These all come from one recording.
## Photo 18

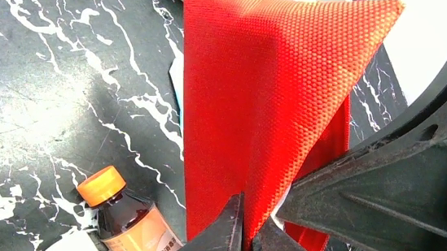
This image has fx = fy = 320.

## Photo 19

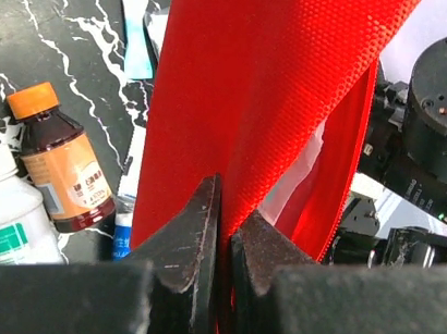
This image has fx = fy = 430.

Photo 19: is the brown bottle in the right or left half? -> left
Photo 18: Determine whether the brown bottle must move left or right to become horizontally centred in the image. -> right
